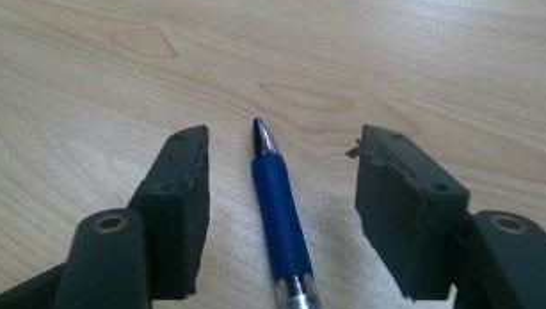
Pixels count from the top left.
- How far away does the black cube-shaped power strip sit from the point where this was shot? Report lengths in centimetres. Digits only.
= black cube-shaped power strip not visible
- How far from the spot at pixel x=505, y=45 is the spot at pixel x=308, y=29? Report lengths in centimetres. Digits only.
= 8.1
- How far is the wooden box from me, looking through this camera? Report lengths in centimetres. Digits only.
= no wooden box in view
